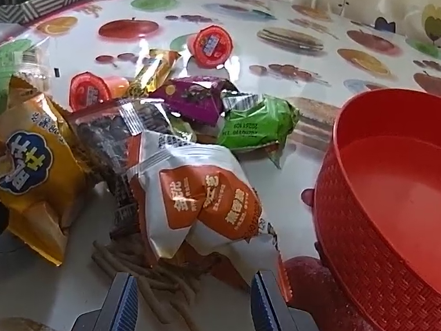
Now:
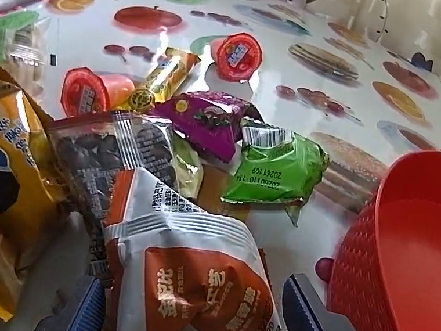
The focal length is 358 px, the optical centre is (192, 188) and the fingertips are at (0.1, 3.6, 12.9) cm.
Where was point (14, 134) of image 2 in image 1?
[46, 122]
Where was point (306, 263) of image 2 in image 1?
[292, 196]
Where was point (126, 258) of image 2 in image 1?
[146, 183]
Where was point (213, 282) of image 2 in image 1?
[210, 183]
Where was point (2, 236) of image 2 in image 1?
[45, 202]
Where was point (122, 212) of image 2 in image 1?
[137, 160]
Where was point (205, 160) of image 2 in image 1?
[196, 130]
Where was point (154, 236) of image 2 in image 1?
[164, 163]
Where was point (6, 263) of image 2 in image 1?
[52, 221]
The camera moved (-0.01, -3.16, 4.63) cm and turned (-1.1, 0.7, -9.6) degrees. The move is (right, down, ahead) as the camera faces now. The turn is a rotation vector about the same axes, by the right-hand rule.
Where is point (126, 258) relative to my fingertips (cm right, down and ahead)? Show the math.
Match in image 1: (146, 183)
Lens distortion: small
Without the rotation = (146, 183) rotated by (1.1, -0.7, 9.6) degrees = (144, 168)
Shift in y = 168 − 258 = -90 px
Pixels from centre = 168 − 188 = -20 px
Depth = (focal length × move down − pixels from centre × move ahead) ÷ shift = (358 × (-3.16) − (-20) × 4.63) ÷ (-90) = (-1131.28 − (-92.6)) ÷ (-90) = -1038.68 ÷ (-90) = 11.5 cm
Right of the camera = (x − centre x) × depth ÷ focal length = (126 − 192) × 11.5 ÷ 358 = -2.1 cm
Down from the camera = (y − centre y) × depth ÷ focal length = (258 − 188) × 11.5 ÷ 358 = 2.2 cm
From the fingertips = (right, down, depth) − fingertips = (-2.1, 2.2, 11.5) − (0.1, 3.6, 12.9) = (-2.2, -1.4, -1.4) cm
Would closing now pinch that exact spot? maybe
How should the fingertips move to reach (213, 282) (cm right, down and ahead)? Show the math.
Match in image 1: (210, 183)
Lens distortion: small
Without the rotation = (210, 183) rotated by (1.1, -0.7, 9.6) degrees = (207, 179)
Shift in y = 179 − 282 = -103 px
Pixels from centre = 179 − 188 = -9 px
Depth = (focal length × move down − pixels from centre × move ahead) ÷ shift = (358 × (-3.16) − (-9) × 4.63) ÷ (-103) = (-1131.28 − (-41.67)) ÷ (-103) = -1089.61 ÷ (-103) = 10.6 cm
Right of the camera = (x − centre x) × depth ÷ focal length = (213 − 192) × 10.6 ÷ 358 = 0.6 cm
Down from the camera = (y − centre y) × depth ÷ focal length = (282 − 188) × 10.6 ÷ 358 = 2.8 cm
From the fingertips = (right, down, depth) − fingertips = (0.6, 2.8, 10.6) − (0.1, 3.6, 12.9) = (0.5, -0.8, -2.3) cm
Would closing now pinch that exact spot? maybe
